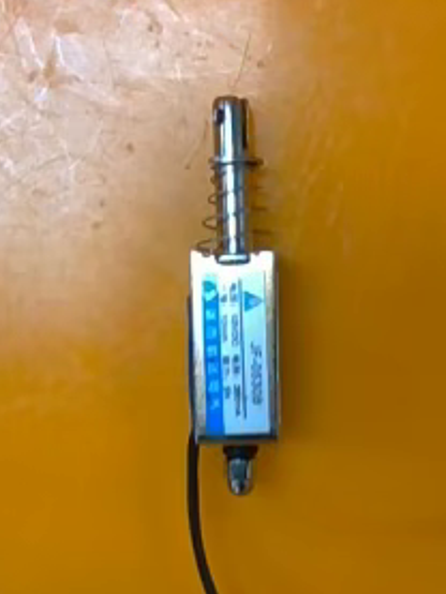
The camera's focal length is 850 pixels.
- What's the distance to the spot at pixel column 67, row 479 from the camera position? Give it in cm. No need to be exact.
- ~15 centimetres.
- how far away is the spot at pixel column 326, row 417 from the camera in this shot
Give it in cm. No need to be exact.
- ~14 centimetres.
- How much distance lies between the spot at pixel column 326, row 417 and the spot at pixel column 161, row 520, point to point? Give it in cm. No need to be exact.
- ~3 centimetres.
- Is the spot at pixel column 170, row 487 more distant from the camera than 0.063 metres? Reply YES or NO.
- YES.
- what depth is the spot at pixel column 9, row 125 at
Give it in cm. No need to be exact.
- ~15 centimetres.
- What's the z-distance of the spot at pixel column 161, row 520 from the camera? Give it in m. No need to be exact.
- ~0.15 metres.
